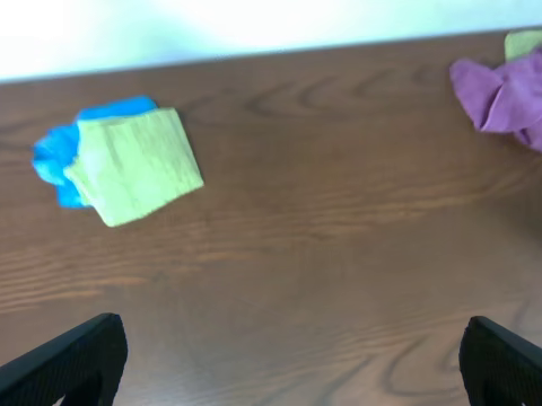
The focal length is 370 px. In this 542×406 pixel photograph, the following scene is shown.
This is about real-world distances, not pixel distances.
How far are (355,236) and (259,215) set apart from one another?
15.4 centimetres

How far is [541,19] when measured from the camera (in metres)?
0.790

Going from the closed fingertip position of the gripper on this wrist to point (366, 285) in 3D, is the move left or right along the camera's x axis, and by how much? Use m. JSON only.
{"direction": "right", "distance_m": 0.142}

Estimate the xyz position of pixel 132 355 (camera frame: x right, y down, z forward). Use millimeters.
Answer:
(-180, 200, 486)

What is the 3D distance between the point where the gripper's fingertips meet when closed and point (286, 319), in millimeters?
447

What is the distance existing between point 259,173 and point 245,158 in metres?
0.033

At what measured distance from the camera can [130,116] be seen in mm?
523

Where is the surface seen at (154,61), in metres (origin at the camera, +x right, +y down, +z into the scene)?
(-0.208, -0.253, 0.664)

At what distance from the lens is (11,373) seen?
0.212ft

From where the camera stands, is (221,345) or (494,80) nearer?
(221,345)

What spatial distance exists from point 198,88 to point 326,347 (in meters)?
0.462

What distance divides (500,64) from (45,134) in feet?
2.802

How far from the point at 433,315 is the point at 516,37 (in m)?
0.627

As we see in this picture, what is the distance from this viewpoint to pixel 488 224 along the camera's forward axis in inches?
23.89

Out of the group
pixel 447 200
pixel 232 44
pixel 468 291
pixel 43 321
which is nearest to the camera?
pixel 43 321

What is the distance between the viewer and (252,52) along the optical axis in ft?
2.272

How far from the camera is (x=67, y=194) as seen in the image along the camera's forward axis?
52.6 centimetres

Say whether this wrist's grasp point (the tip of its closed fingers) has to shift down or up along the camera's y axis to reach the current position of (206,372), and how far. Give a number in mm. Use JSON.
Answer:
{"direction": "down", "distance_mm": 192}

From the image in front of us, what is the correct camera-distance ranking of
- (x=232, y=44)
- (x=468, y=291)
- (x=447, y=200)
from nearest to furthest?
1. (x=468, y=291)
2. (x=447, y=200)
3. (x=232, y=44)

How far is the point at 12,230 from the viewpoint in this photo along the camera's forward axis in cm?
52.1

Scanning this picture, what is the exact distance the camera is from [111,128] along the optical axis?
504 millimetres

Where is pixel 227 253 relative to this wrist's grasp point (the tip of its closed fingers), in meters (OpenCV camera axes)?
(-0.067, 0.040, 0.448)

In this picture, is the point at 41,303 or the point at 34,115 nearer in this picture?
the point at 41,303

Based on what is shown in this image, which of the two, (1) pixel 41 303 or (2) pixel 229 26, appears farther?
(2) pixel 229 26

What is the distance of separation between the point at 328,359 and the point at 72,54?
62.3cm

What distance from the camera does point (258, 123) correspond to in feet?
2.032

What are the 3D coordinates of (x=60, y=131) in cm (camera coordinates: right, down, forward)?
(-30.3, -10.3, 54.2)
